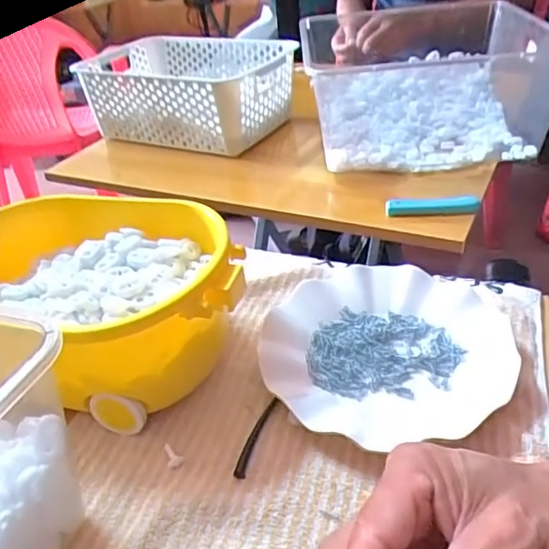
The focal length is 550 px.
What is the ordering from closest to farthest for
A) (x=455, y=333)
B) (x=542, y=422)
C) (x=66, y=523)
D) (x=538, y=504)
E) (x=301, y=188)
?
(x=538, y=504)
(x=66, y=523)
(x=542, y=422)
(x=455, y=333)
(x=301, y=188)

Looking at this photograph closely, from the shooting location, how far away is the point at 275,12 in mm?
1830

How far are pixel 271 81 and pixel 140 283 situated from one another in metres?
0.532

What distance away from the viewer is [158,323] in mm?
340

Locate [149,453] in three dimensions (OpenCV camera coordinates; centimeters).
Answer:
(-8.5, 12.2, 37.5)

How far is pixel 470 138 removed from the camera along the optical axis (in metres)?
0.742

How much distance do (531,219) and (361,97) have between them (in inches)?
31.00

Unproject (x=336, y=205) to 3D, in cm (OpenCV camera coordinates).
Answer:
(7.7, -8.6, 68.3)

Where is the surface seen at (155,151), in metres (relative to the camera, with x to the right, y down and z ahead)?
(-0.175, -0.182, 0.814)

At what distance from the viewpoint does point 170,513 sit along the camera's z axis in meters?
0.331

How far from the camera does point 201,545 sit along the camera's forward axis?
320 millimetres

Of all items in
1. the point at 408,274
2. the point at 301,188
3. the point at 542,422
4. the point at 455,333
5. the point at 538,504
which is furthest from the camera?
the point at 301,188

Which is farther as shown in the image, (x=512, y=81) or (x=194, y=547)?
(x=512, y=81)

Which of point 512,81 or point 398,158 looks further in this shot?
point 512,81

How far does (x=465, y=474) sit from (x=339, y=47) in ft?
3.357

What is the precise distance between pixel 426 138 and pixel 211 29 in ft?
5.480

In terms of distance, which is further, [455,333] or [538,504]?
[455,333]

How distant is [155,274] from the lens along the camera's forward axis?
0.411 meters

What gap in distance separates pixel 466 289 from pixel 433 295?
2.8 centimetres

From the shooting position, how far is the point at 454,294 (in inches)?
17.94

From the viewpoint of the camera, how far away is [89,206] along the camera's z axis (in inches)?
18.54

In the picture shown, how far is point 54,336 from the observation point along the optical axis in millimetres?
261

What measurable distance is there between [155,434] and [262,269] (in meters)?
0.223
